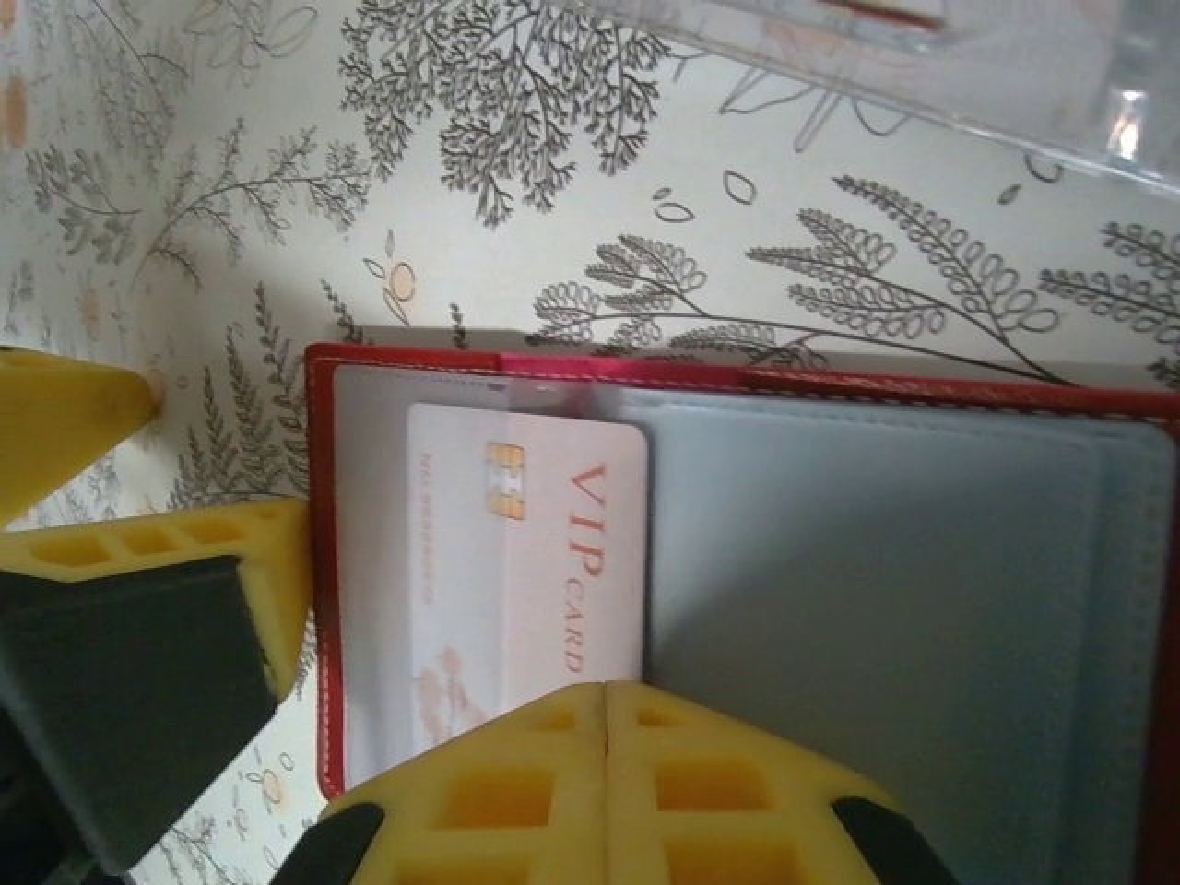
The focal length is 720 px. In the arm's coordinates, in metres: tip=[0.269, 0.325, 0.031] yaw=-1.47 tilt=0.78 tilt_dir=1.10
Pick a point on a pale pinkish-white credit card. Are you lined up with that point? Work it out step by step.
Pale pinkish-white credit card: pixel (526, 502)
Where the gripper would land if lowered vertically: (670, 680)
Error right in the image ≈ -0.025 m
Error up in the image ≈ 0.025 m
Image right, in the arm's axes = (cos(yaw), sin(yaw)) = (cos(-1.47), sin(-1.47)) = (0.101, -0.995)
Image up, in the arm's axes = (-sin(yaw), cos(yaw)) = (0.995, 0.101)
Move = error right × image right + error up × image up = -0.025 × (0.101, -0.995) + 0.025 × (0.995, 0.101) = (0.022, 0.027) m
Goal = tip + move = (0.269, 0.325) + (0.022, 0.027) = (0.291, 0.352) m
Distance to move = √(0.022² + 0.027²) = 0.035 m
Lined up (within 0.02 m)? 0.035 ≥ 0.02, so no
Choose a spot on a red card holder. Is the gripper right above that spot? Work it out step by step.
Red card holder: pixel (325, 358)
Where the gripper would land if lowered vertically: (670, 680)
Error right in the image ≈ -0.080 m
Error up in the image ≈ 0.051 m
Image right, in the arm's axes = (cos(yaw), sin(yaw)) = (cos(-1.47), sin(-1.47)) = (0.101, -0.995)
Image up, in the arm's axes = (-sin(yaw), cos(yaw)) = (0.995, 0.101)
Move = error right × image right + error up × image up = -0.080 × (0.101, -0.995) + 0.051 × (0.995, 0.101) = (0.043, 0.085) m
Goal = tip + move = (0.269, 0.325) + (0.043, 0.085) = (0.312, 0.410) m
Distance to move = √(0.043² + 0.085²) = 0.095 m
Lined up (within 0.02 m)? 0.095 ≥ 0.02, so no
